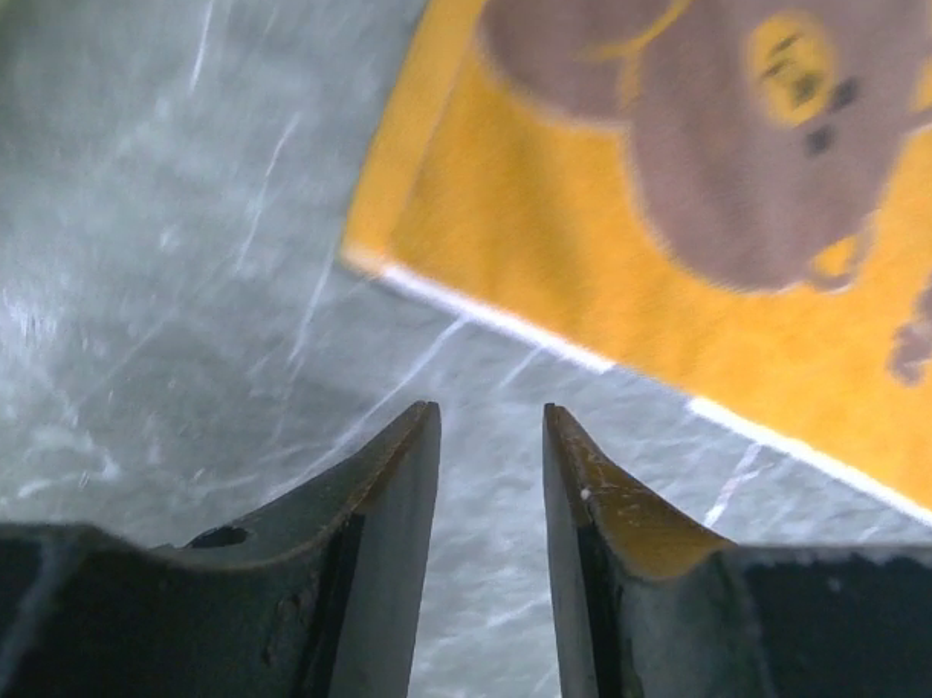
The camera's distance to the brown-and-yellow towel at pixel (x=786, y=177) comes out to 25.6 centimeters.
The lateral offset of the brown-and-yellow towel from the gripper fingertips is 11.0 centimeters to the right.
